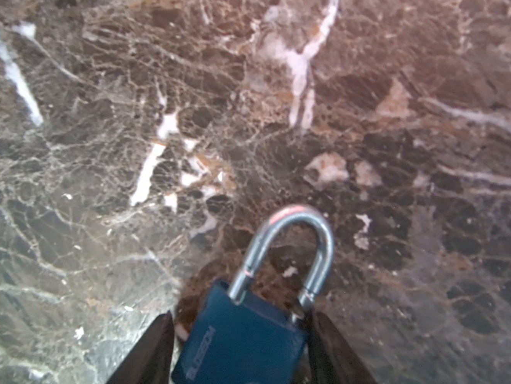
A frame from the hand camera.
How far are you from the blue padlock @ <240, 347>? Measure from the fingertips. I need it in centimetres.
0.9 cm
